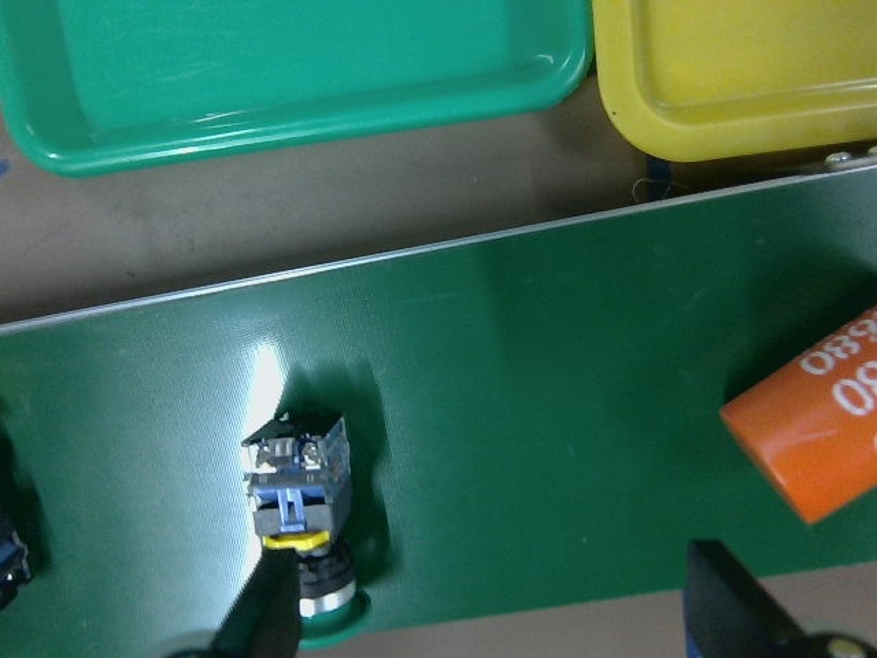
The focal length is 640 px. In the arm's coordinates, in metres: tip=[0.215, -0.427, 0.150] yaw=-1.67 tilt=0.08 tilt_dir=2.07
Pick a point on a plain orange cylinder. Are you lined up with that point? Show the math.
Plain orange cylinder: at (805, 424)
Where the gripper would land: (487, 444)
Gap right in the picture ≈ 0.100 m
Gap up in the picture ≈ 0.019 m
Picture right, in the arm's axes = (cos(yaw), sin(yaw)) = (cos(-1.67), sin(-1.67)) = (-0.099, -0.995)
Picture up, in the arm's axes = (-sin(yaw), cos(yaw)) = (0.995, -0.099)
Move = gap right × picture right + gap up × picture up = 0.100 × (-0.099, -0.995) + 0.019 × (0.995, -0.099) = (0.009, -0.101) m
Target = tip + move = (0.215, -0.427) + (0.009, -0.101) = (0.224, -0.528) m
Distance to move = √(0.009² + (-0.101)²) = 0.101 m
Lined up (within 0.02 m)? 0.101 ≥ 0.02, so no
